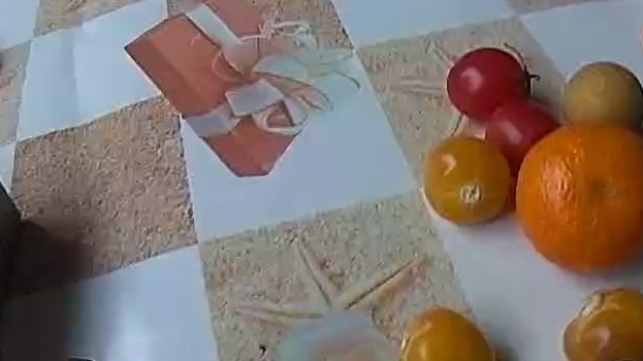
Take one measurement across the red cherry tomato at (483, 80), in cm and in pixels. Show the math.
Actual span ≈ 2.4 cm
Opposite edges: (450, 100), (519, 60)
Apparent span = √((519 − 450)² + (100 − 60)²) = 80 px
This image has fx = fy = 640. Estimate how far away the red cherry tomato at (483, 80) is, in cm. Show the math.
Distance = focal length × actual span ÷ apparent span = 640 × 2.4 ÷ 80 = 19.2 cm
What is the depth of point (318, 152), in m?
0.19
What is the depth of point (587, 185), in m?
0.14
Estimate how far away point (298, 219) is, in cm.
17.7
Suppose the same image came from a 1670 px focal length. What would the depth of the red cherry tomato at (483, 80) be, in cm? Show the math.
Distance = focal length × actual span ÷ apparent span = 1670 × 2.4 ÷ 80 = 50.1 cm
